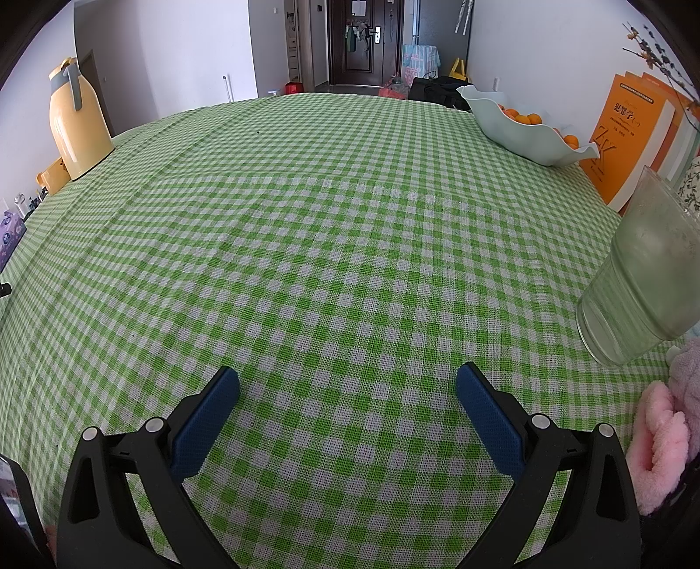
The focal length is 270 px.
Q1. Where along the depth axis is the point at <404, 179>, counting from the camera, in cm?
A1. I'd say 21.4 cm.

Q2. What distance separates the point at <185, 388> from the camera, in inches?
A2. The camera is 4.4 in from the point at <185, 388>.

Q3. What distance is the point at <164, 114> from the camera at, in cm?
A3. The camera is 193.3 cm from the point at <164, 114>.

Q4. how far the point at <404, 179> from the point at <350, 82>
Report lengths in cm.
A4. Just about 401.6 cm.

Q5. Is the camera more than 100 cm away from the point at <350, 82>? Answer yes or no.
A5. Yes

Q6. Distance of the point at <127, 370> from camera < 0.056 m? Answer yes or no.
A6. No

